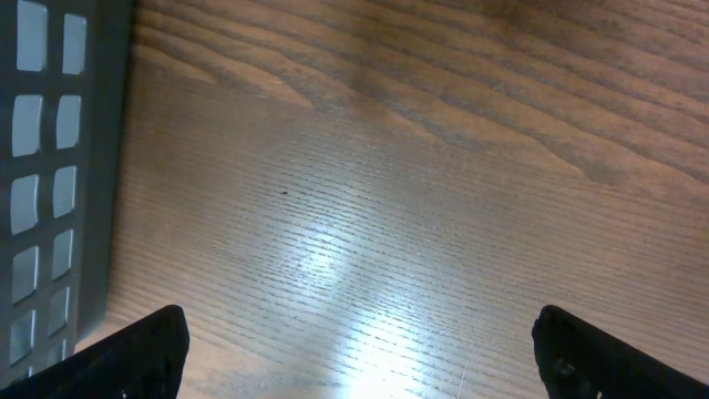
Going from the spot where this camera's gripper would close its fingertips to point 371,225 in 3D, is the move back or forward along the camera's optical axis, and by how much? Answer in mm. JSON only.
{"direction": "forward", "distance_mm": 130}

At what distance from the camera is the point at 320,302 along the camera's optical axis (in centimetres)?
24.2

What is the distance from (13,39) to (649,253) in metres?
0.33

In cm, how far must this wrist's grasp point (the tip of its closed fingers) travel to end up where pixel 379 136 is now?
13.7

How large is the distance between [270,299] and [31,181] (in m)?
0.14

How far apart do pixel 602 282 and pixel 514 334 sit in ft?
0.20

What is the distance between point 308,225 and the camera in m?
0.23

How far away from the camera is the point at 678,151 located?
19.5 cm

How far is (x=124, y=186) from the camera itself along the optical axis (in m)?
0.24

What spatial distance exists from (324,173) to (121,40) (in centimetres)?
13.7

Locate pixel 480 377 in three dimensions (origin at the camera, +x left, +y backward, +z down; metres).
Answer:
(-0.083, -0.243, 0.120)

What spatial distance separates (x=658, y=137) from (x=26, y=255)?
1.072 feet

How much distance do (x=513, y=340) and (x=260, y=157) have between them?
0.20 metres

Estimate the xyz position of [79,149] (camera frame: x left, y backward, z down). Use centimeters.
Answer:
(14.4, -18.4, -2.6)

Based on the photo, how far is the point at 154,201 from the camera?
23.8 cm

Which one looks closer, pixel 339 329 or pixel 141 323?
pixel 141 323

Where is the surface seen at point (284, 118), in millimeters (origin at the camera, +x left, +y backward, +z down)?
(44, -215, -49)

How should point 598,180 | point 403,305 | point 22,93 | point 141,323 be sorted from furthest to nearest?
point 403,305, point 598,180, point 22,93, point 141,323

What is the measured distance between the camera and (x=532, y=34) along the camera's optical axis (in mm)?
190

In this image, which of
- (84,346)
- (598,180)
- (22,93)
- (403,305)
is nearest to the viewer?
(22,93)

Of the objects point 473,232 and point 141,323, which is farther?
point 473,232

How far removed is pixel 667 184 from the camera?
0.20 meters

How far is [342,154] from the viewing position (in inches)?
8.51

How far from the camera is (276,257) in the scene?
0.780 ft

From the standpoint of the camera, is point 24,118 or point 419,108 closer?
point 24,118

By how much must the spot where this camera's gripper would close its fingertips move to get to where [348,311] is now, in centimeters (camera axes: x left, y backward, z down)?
(0.6, -14.7, 4.1)

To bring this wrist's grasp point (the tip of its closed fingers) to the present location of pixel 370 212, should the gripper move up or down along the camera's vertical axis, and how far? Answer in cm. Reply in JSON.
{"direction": "up", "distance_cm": 2.6}
